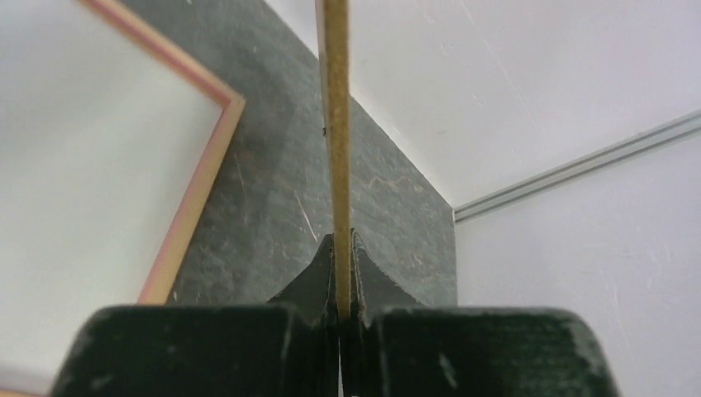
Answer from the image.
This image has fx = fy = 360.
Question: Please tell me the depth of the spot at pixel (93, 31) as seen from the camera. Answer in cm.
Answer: 33.0 centimetres

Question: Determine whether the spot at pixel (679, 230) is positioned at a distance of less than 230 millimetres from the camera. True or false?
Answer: false

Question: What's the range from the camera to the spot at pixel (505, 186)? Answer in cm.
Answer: 78.6 centimetres

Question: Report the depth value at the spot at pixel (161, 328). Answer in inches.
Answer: 1.3 inches

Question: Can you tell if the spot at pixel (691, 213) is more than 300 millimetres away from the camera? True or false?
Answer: true

